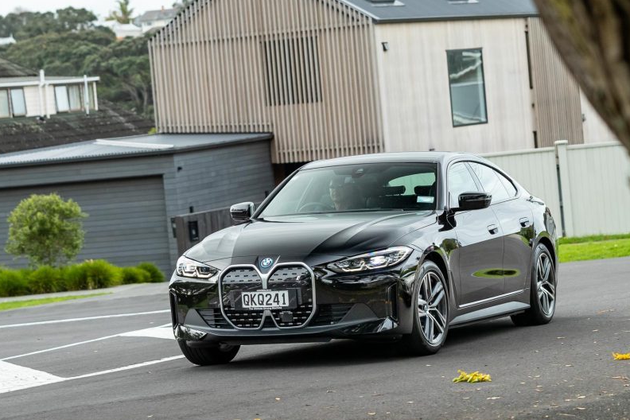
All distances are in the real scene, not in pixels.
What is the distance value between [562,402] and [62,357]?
6354 millimetres

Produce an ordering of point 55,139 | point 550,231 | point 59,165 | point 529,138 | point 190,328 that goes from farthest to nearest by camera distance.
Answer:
1. point 55,139
2. point 529,138
3. point 59,165
4. point 550,231
5. point 190,328

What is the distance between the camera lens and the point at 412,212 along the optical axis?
10713 mm

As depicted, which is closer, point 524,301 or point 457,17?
point 524,301

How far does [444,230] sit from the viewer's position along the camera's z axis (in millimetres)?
10590

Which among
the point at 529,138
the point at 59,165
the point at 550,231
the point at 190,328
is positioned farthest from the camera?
the point at 529,138

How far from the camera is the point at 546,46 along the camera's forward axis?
123 ft

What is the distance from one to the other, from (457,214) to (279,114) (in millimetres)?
23451

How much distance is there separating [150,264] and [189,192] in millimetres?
2896

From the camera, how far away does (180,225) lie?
27.9 meters

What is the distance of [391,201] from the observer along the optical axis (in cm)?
1099

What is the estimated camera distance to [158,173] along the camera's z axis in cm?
3049

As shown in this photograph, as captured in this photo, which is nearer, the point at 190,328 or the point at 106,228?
the point at 190,328

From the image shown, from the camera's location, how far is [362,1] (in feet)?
110

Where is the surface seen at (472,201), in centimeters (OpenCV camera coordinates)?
(128, -7, 1088)

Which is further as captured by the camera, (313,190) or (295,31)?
(295,31)

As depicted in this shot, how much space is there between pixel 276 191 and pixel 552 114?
27.1m

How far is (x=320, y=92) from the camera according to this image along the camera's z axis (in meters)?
33.6

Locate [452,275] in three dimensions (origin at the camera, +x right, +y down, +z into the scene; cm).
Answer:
(108, 52, 1056)

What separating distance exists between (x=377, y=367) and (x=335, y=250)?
910 millimetres

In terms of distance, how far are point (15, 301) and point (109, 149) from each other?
766 cm

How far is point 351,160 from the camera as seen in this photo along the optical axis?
37.9ft

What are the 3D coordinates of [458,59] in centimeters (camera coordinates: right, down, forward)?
(372, -390, 3462)
